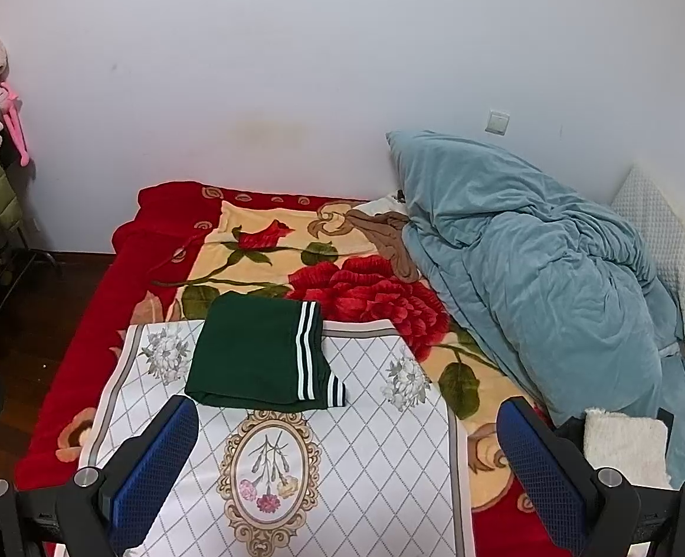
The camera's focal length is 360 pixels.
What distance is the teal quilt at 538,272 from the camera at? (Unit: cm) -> 76.3
